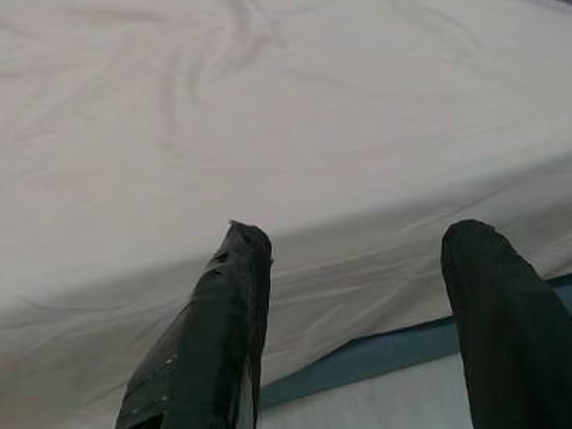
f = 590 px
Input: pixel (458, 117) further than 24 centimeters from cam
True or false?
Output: true
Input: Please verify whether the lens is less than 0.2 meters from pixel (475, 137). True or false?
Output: false
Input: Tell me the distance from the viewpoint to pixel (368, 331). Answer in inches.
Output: I'd say 20 inches.
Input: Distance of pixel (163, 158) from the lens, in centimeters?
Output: I'd say 44 centimeters.
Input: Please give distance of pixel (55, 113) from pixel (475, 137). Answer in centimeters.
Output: 34 centimeters
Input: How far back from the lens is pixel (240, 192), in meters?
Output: Somewhere near 0.42 meters.
